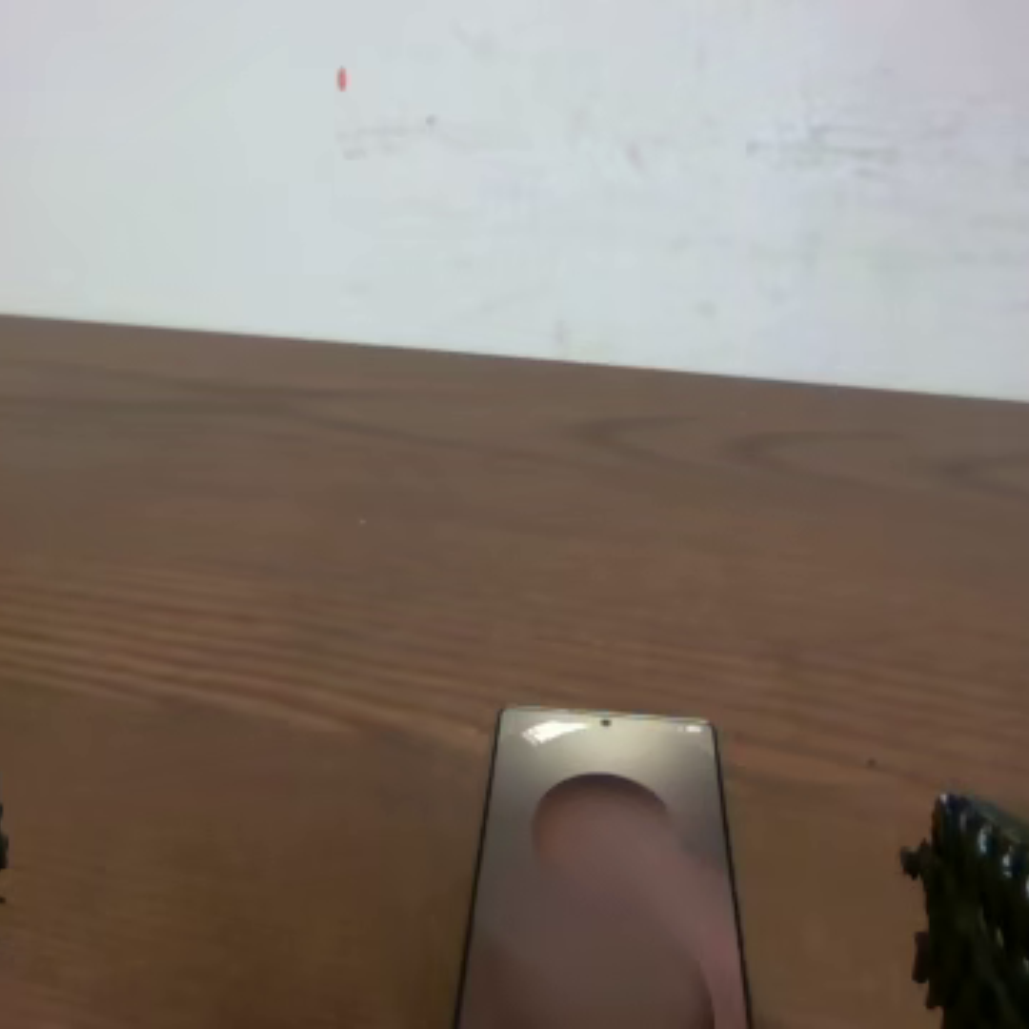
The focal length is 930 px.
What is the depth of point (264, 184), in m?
0.60
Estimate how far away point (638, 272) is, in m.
0.59
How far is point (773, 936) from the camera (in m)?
0.27
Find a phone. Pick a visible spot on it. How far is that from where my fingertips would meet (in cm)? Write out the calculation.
Where the fingertips would meet: pixel (469, 844), depth ≈ 9.5 cm
Phone: pixel (601, 933), depth ≈ 27.0 cm
Forward = object depth − fingertip depth = 27.0 − 9.5 = 17.5 cm
Right of the fingertips ≈ 3.7 cm
Down from the fingertips ≈ 8.8 cm
Distance = √(forward² + right² + down²) = √(17.5² + 3.7² + 8.8²) = 19.9 cm
